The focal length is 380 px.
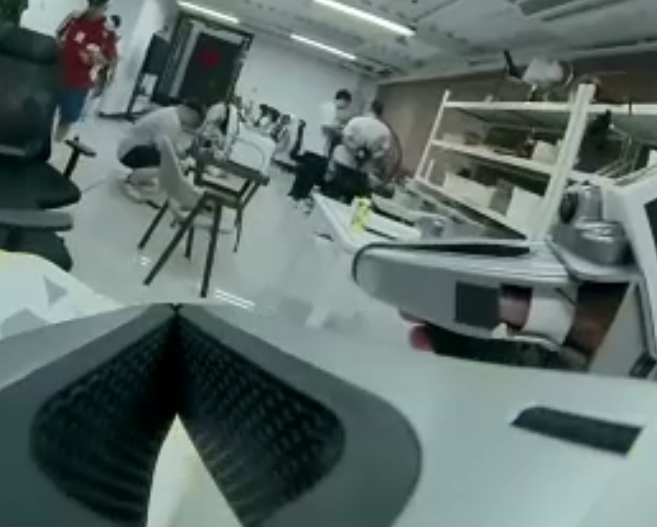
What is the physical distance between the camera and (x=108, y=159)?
11.708 ft

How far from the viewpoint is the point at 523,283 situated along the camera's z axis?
0.173m

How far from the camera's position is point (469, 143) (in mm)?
3850

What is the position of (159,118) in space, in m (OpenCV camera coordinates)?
(-1.411, -1.194, 2.909)

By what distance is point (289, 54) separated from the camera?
5089mm

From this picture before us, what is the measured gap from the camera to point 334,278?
1713 mm

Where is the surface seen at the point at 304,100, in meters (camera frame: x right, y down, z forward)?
(-0.263, -2.356, 5.442)

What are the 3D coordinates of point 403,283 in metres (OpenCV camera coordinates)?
(0.036, 0.010, 0.201)

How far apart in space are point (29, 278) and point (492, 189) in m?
3.363

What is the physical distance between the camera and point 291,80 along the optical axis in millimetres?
5247

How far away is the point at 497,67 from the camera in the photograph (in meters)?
4.683

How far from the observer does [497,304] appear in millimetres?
177

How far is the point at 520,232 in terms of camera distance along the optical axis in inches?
112.59
